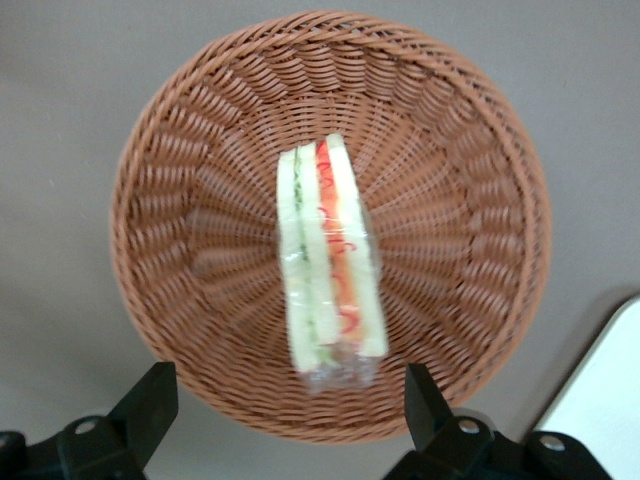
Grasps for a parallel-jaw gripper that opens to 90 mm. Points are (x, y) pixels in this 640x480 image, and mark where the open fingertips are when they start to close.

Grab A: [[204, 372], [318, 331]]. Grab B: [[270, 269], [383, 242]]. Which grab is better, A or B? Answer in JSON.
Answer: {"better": "B", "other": "finger_hits_object"}

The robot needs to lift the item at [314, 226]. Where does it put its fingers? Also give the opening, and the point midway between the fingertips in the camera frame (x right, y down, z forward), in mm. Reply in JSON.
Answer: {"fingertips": [[272, 295], [393, 263]], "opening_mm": 70, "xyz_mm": [5, 19, 216]}

